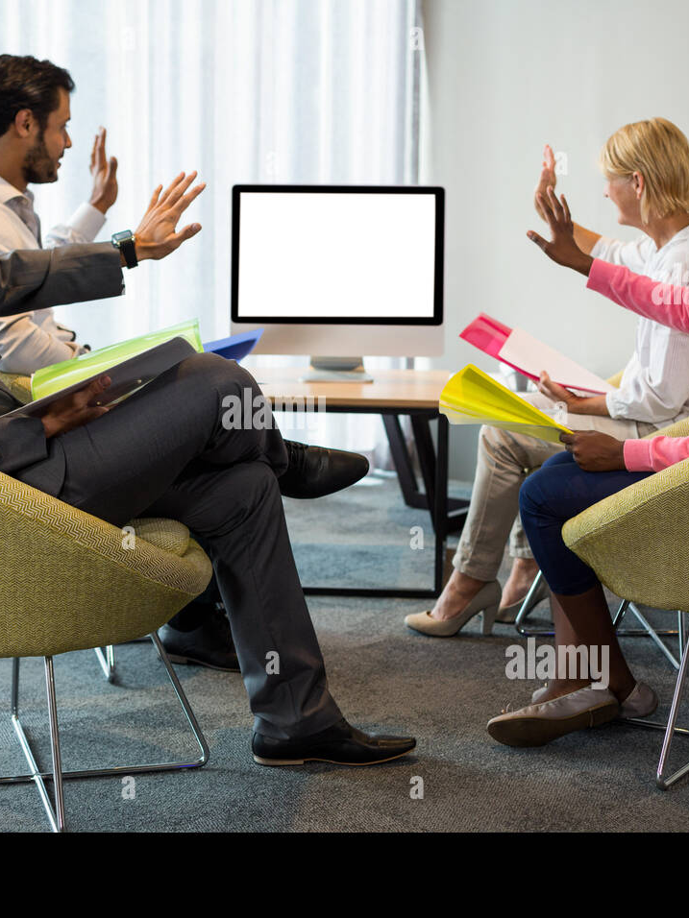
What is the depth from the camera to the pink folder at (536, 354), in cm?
268.0
